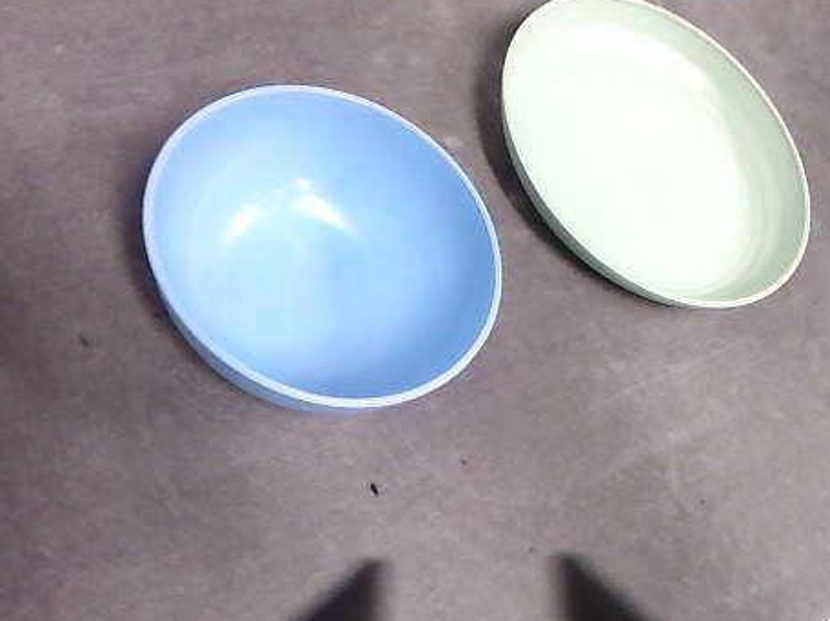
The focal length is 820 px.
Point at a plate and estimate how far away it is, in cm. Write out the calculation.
Location: (654, 146)
Edge pixels: (517, 30), (789, 278)
Apparent size = sqrt((789 - 517)^2 + (278 - 30)^2) = 368 px
True size ≈ 20.1 cm
Depth = focal length * true size / apparent size = 820 * 20.1 / 368 = 44.8 cm
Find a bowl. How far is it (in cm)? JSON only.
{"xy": [324, 244], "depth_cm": 35.7}
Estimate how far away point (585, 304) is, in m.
0.425
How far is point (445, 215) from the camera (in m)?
0.356
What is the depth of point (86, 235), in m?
0.329
